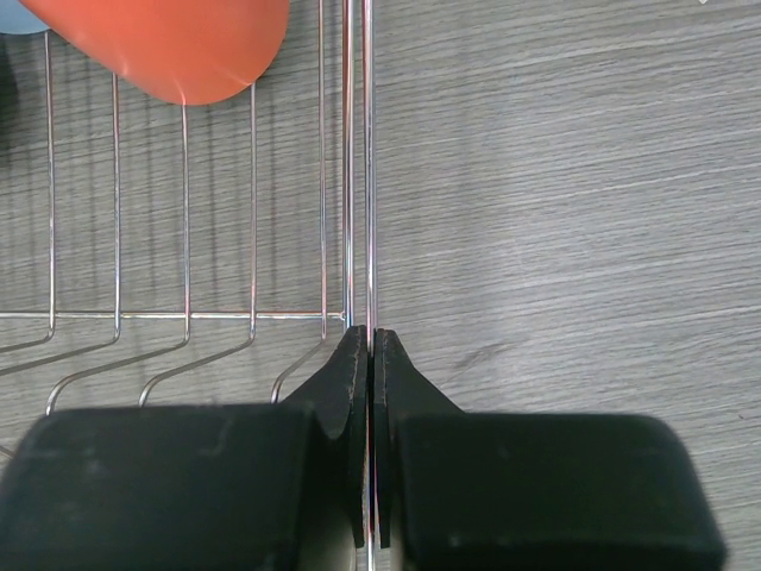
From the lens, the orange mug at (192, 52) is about 16.6 cm away.
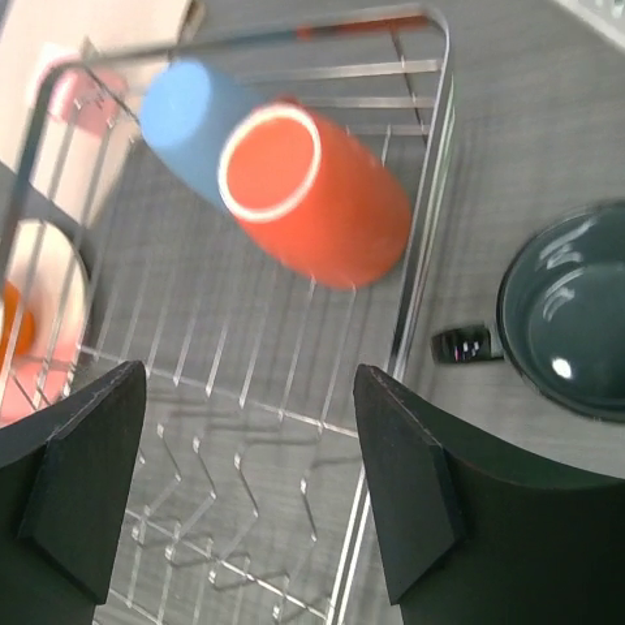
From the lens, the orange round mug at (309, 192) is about 23.1 cm away.
